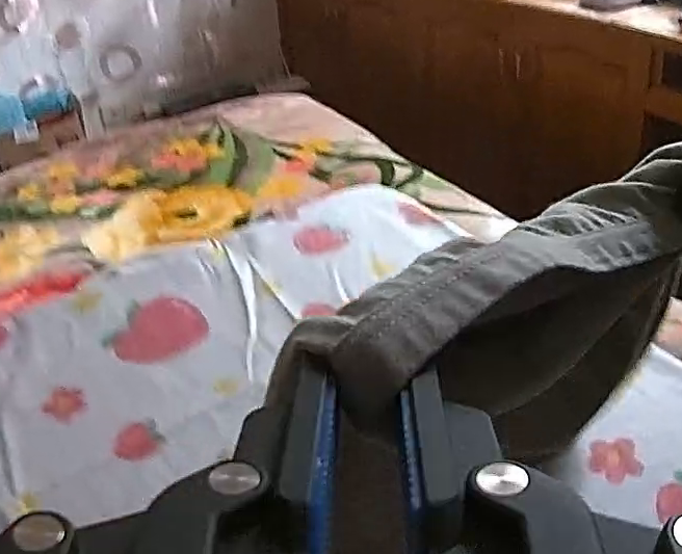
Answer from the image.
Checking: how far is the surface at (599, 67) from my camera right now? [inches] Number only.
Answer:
51.6
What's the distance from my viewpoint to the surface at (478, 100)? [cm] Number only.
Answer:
166.4
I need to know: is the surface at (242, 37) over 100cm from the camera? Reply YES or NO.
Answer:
YES
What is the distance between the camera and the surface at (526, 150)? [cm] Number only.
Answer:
160.5
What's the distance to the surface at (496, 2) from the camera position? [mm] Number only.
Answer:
1460
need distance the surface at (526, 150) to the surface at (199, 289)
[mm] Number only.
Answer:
1288
